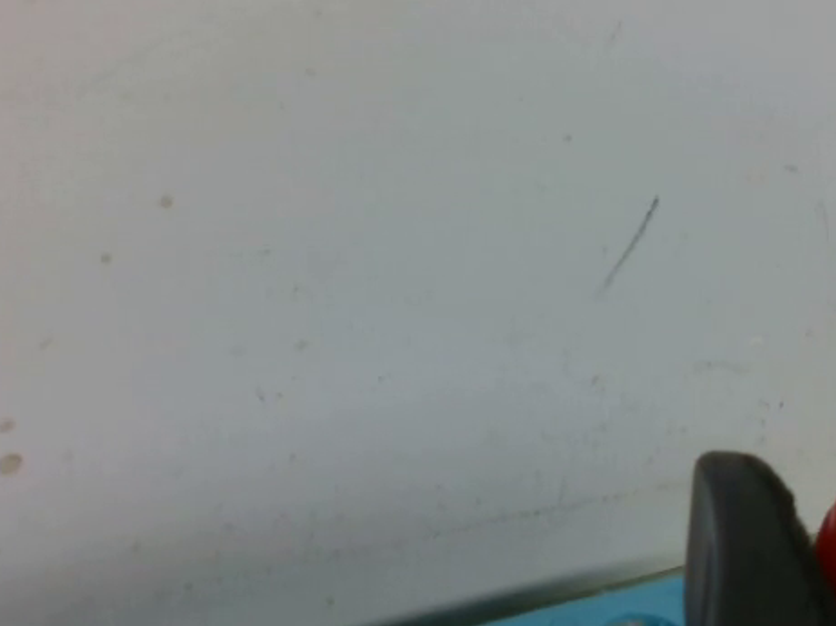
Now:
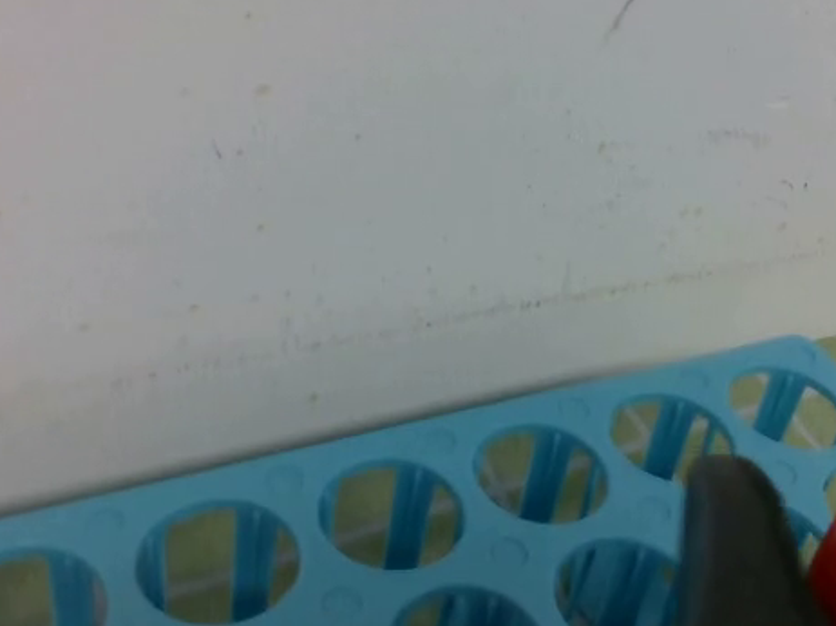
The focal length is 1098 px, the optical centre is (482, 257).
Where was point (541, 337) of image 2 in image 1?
[540, 541]
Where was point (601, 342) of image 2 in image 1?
[595, 545]
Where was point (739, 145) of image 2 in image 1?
[719, 374]
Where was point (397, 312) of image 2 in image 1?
[409, 523]
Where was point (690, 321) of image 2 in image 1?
[678, 524]
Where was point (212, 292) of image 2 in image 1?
[247, 512]
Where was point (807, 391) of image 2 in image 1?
hidden
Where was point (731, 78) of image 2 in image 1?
[711, 320]
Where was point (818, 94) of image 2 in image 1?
[791, 330]
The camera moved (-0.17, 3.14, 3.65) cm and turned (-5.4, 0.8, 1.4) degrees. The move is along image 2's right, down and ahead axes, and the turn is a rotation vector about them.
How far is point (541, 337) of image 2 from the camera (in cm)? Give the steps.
In image 1: (540, 541)
Lens distortion: small
Corrected for the turn = (540, 541) rotated by (5.4, -0.8, -1.4) degrees = (529, 431)
Parallax in y = 431 - 337 = 94 px
Pixels from centre = 431 - 257 = 174 px
Depth = (focal length × move down - pixels from centre × move ahead) / parallax = (1098 × 3.14 - 174 × 3.65) / 94 = (3447.72 - 635.1) / 94 = 2812.62 / 94 = 29.9 cm
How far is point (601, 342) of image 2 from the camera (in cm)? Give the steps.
In image 1: (595, 545)
Lens distortion: small
Corrected for the turn = (595, 545) rotated by (5.4, -0.8, -1.4) degrees = (583, 434)
Parallax in y = 434 - 342 = 92 px
Pixels from centre = 434 - 257 = 177 px
Depth = (focal length × move down - pixels from centre × move ahead) / parallax = (1098 × 3.14 - 177 × 3.65) / 92 = (3447.72 - 646.05) / 92 = 2801.67 / 92 = 30.5 cm
